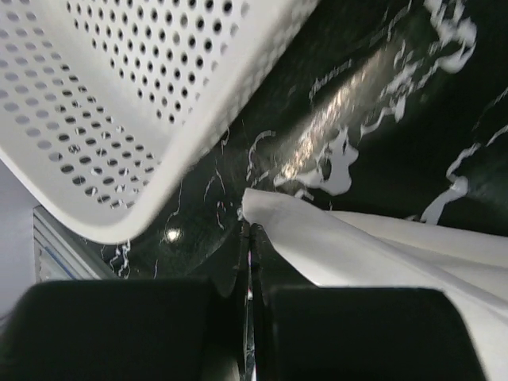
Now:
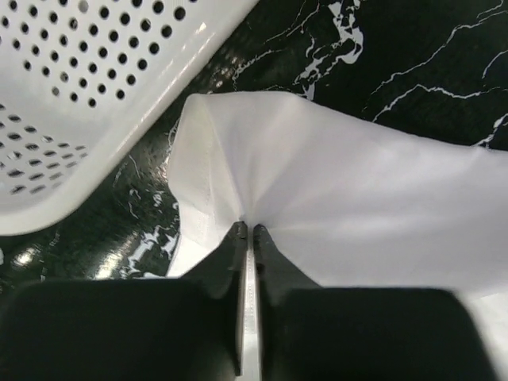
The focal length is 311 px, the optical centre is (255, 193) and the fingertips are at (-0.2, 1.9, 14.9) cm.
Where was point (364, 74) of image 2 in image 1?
[476, 77]
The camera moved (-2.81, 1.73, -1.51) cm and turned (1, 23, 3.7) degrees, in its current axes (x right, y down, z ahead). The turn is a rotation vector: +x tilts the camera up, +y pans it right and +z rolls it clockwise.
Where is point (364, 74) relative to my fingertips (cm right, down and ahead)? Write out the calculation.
Match in image 1: (476, 77)
Lens distortion: small
Corrected for the turn = (476, 77) rotated by (-1, -23, -3.7) degrees = (317, 93)
Parallax in x = 317 - 364 = -47 px
Pixels from centre = 317 - 255 = 62 px
Depth = (focal length * move right - pixels from centre * move ahead) / parallax = (311 * (-2.81) - 62 * (-1.51)) / (-47) = (-873.91 - (-93.62)) / (-47) = -780.29 / (-47) = 16.6 cm
Right of the camera = (x - centre x) * depth / focal length = (364 - 255) * 16.6 / 311 = 5.8 cm
Down from the camera = (y - centre y) * depth / focal length = (74 - 193) * 16.6 / 311 = -6.4 cm
From the fingertips = (right, down, depth) - fingertips = (5.8, -6.4, 16.6) - (-0.2, 1.9, 14.9) = (6.0, -8.3, 1.7) cm
Between the fingers? no
